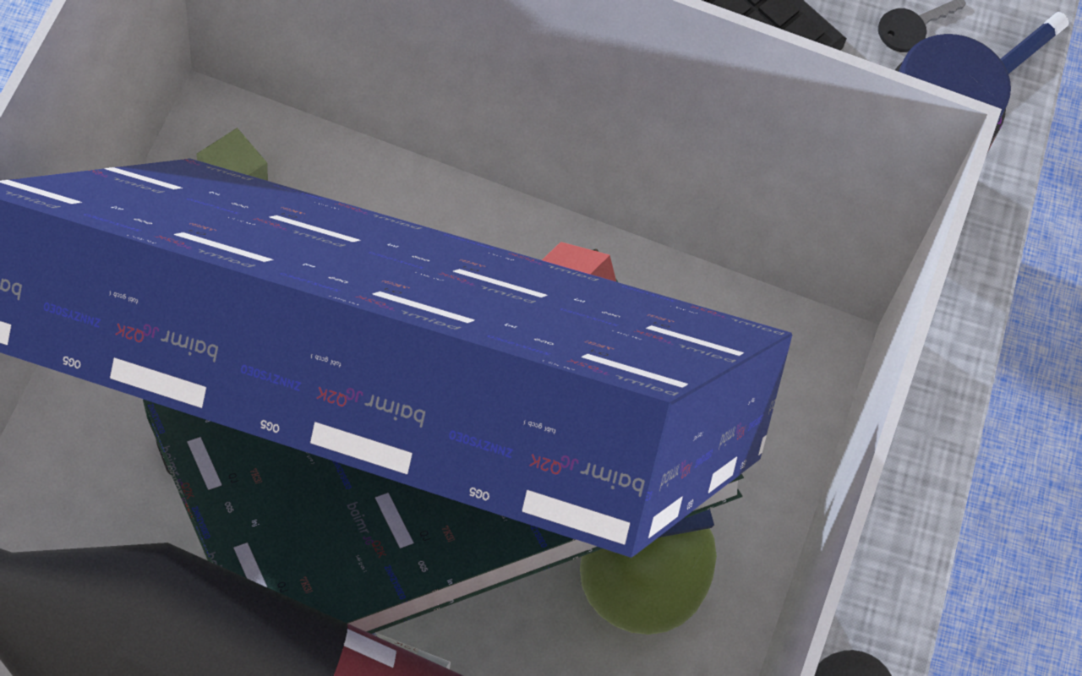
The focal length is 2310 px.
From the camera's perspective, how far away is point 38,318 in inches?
34.16

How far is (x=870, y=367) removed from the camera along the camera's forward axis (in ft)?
3.788

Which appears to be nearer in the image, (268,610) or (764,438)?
(268,610)

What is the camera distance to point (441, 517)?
996 mm

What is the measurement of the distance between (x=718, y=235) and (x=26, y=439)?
0.364 meters

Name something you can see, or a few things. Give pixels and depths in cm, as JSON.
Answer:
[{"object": "box", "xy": [387, 345], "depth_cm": 82.3}]

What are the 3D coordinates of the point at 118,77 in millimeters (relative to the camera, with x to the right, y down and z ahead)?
(-204, -126, 1113)

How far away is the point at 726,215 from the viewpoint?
1.169 metres

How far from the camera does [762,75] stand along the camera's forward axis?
1.050 meters

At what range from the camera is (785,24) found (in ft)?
4.167

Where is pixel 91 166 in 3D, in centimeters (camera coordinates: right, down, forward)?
(-21.9, -8.3, 112.4)

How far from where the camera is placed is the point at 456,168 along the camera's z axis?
1227mm

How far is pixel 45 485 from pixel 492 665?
0.236m

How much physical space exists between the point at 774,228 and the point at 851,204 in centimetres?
5.7

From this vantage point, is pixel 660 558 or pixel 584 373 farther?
pixel 660 558

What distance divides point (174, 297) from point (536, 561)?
223 mm

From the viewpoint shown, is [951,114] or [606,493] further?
[951,114]

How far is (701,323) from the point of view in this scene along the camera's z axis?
3.102 feet
